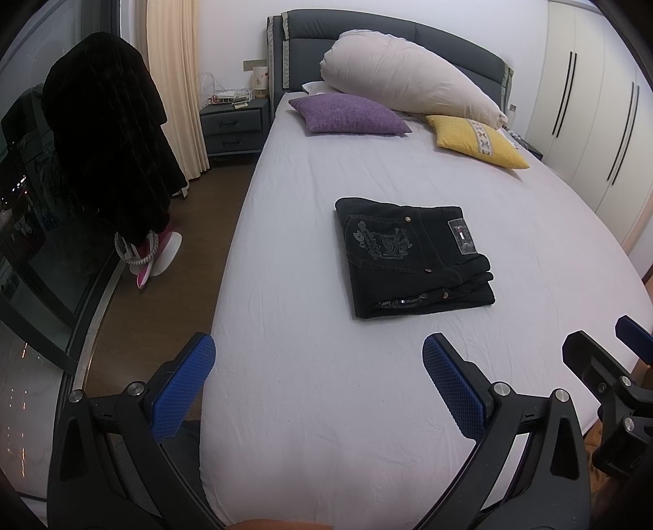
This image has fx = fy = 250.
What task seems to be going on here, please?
A dark garment seems to be being folded, or has just been folded, on a bed.
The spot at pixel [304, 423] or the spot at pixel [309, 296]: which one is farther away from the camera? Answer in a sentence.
I'd go with the spot at pixel [309, 296].
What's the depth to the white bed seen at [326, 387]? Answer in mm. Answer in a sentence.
It's 270 mm away.
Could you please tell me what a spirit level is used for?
Checking whether a surface is level or plumb
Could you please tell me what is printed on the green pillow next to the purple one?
No pillow is green; that one is yellow.
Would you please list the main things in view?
Bed, pillows, folded dark garment, nightstand, wardrobe, curtain, dark hanging cloth, grippers
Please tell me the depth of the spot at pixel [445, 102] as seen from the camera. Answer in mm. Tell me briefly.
1001 mm from the camera.
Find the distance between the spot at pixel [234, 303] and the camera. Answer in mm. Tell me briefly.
Close to 344 mm.
